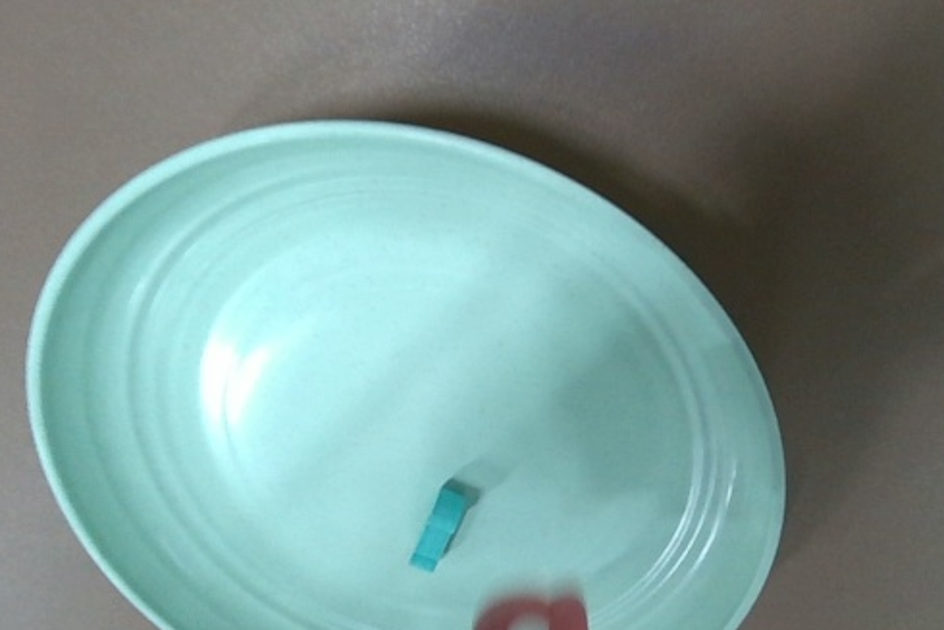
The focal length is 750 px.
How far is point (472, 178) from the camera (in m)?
0.162
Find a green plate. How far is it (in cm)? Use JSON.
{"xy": [243, 278], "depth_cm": 19.0}
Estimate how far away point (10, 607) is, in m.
0.267
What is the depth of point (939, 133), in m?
0.168
